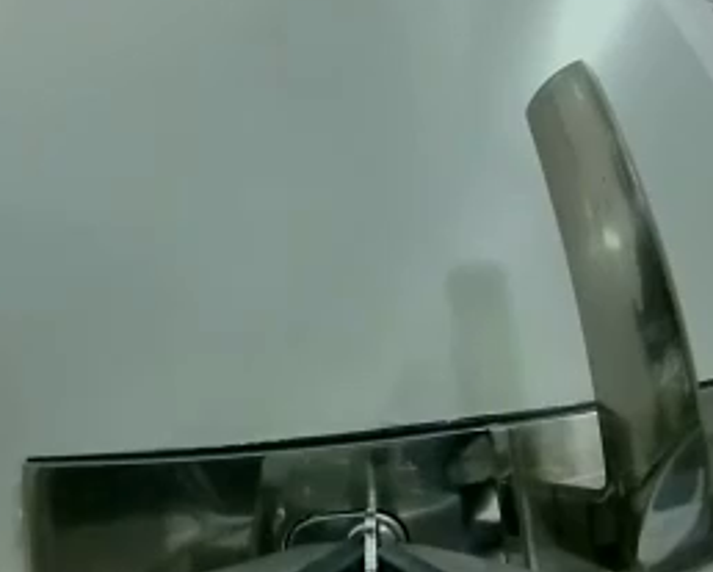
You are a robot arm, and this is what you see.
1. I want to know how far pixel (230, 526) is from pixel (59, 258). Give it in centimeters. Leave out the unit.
13.5
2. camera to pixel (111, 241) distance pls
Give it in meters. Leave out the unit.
0.165
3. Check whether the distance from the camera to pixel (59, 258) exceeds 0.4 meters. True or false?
false
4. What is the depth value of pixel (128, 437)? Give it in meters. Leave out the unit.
0.130
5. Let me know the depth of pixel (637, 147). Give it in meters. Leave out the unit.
0.178
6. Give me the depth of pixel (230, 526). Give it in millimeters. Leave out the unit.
113
